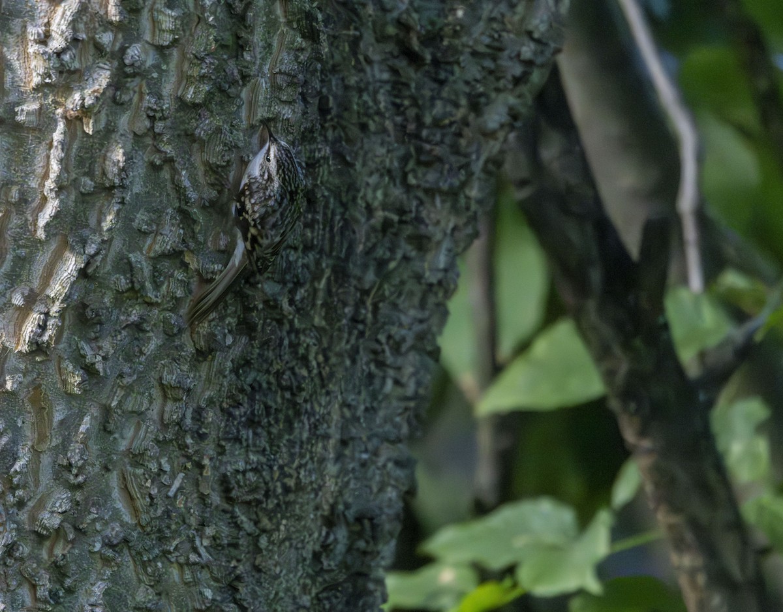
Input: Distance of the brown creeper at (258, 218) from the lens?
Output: 65.4 cm.
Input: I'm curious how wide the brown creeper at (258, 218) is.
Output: 3.5 cm.
